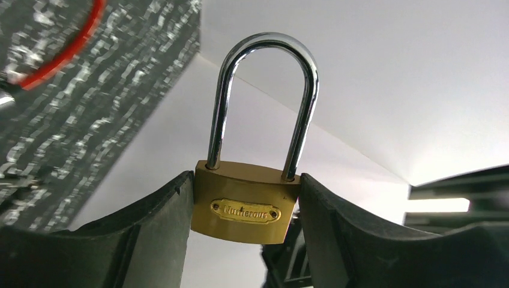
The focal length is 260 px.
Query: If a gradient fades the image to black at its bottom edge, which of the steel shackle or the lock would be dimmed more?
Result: the lock
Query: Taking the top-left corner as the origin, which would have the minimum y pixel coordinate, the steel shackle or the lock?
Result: the steel shackle
